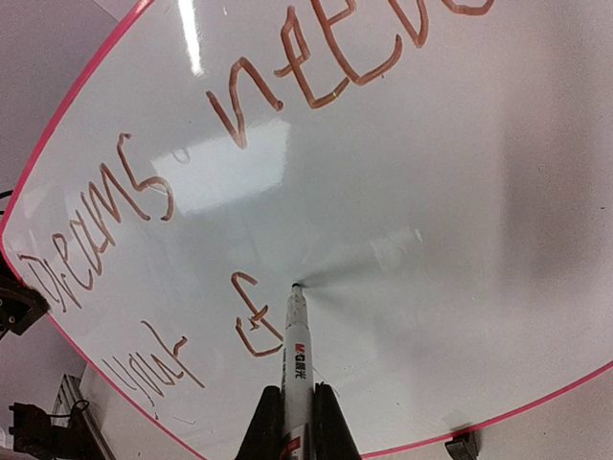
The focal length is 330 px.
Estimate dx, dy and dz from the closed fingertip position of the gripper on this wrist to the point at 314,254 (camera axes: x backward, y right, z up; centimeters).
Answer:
(-4.6, 0.4, 4.2)

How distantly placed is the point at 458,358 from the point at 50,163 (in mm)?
246

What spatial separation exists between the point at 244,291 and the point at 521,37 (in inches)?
6.32

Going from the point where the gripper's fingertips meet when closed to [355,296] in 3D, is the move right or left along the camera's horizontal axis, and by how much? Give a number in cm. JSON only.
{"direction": "right", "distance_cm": 2.3}

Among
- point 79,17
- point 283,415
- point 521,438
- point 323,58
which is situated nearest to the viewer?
point 283,415

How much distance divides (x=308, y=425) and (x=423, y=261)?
0.08 meters

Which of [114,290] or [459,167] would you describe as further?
[114,290]

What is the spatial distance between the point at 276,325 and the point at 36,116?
0.67 metres

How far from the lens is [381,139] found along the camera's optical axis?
0.11 m

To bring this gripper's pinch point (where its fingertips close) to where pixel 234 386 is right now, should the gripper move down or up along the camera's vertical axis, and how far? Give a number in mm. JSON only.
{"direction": "down", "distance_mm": 48}

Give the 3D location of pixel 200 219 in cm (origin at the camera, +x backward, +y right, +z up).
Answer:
(-14.3, -4.4, 0.5)

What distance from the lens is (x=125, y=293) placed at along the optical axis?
0.576 ft

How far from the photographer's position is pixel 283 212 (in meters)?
0.13

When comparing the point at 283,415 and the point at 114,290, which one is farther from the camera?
the point at 114,290

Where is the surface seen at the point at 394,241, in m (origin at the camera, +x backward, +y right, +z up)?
(-0.130, 0.038, -0.004)

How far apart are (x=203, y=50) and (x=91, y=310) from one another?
18.4 centimetres

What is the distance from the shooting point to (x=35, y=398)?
0.51m

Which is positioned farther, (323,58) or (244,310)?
(244,310)

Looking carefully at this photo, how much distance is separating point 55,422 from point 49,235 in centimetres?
56.7

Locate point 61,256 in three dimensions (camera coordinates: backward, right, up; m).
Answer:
(-0.176, -0.154, -0.016)

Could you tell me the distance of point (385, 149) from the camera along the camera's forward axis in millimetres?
115

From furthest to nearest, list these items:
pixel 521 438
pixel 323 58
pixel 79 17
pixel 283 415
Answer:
pixel 79 17 → pixel 521 438 → pixel 323 58 → pixel 283 415

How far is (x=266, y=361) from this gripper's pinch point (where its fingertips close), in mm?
87

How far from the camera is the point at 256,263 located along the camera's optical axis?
0.482ft

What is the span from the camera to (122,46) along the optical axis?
0.11m

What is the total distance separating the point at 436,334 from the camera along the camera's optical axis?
0.15m

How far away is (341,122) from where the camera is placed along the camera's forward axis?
0.11 m
